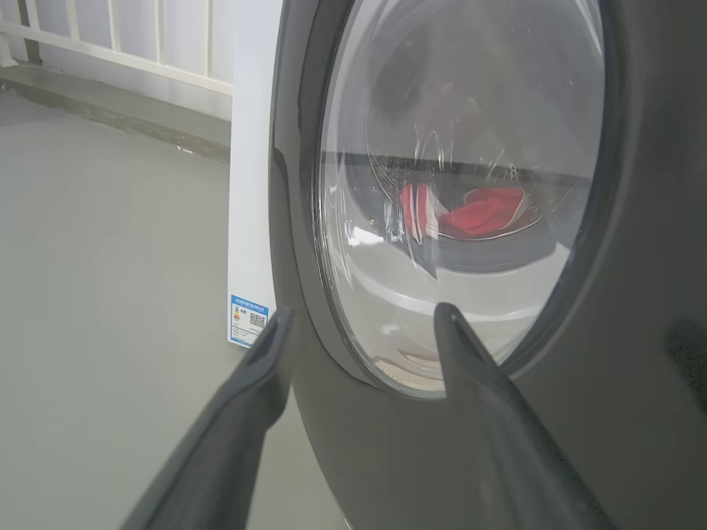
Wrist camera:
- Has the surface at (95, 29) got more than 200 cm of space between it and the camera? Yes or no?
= No
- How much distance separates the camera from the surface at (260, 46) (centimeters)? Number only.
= 36.5
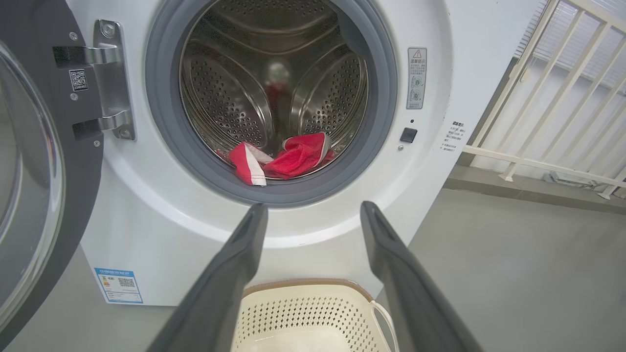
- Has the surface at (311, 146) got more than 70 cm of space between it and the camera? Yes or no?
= No
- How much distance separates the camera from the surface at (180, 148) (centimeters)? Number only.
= 33.5
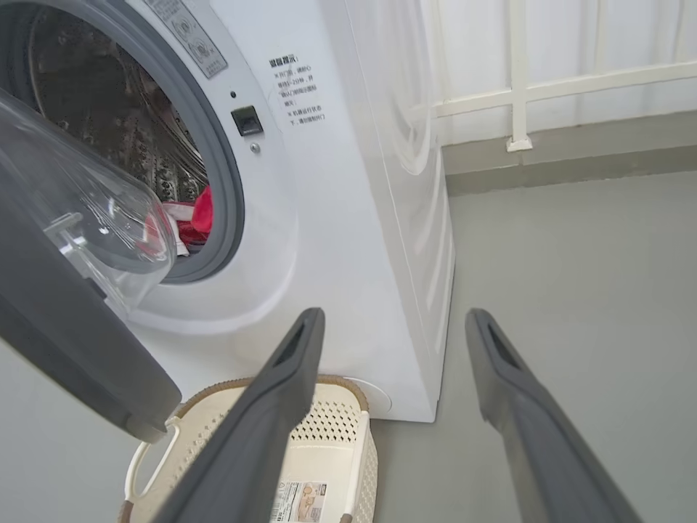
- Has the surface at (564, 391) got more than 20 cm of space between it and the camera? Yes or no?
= Yes
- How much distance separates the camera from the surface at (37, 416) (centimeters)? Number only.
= 82.1
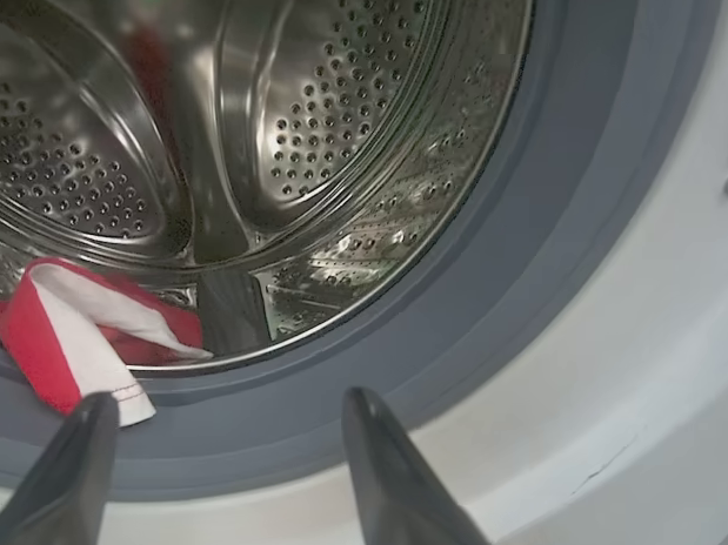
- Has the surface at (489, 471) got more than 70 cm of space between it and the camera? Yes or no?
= No
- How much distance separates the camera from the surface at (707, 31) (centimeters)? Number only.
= 19.0
